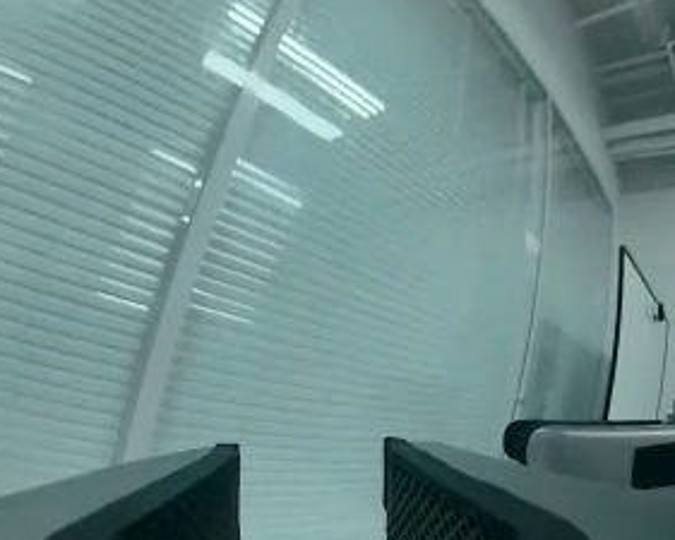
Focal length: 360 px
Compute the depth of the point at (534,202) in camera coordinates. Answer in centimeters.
117
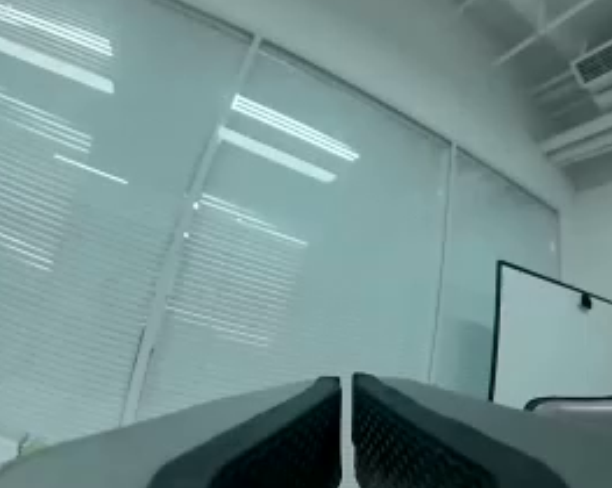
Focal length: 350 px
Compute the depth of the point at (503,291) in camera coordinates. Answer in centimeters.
125
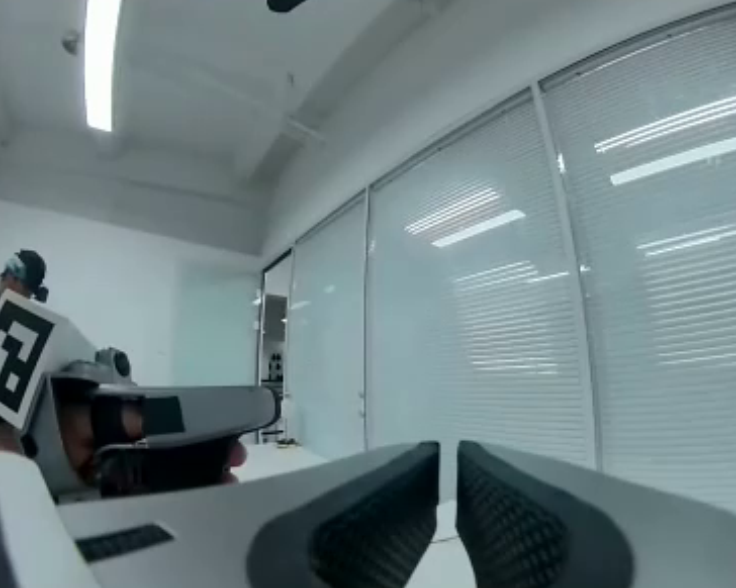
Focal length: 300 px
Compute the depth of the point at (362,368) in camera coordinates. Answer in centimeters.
154
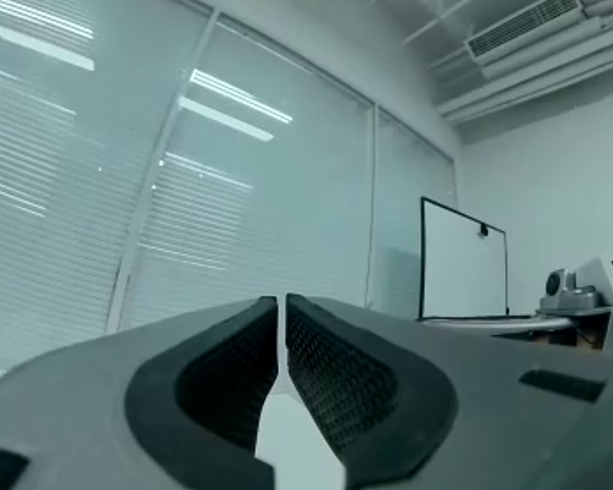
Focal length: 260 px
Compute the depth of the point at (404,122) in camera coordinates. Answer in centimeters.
163
